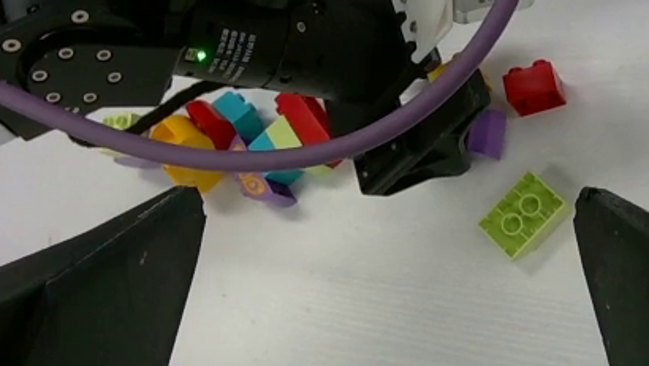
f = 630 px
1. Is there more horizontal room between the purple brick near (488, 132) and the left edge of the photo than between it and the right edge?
yes
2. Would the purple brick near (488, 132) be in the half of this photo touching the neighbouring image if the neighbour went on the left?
no
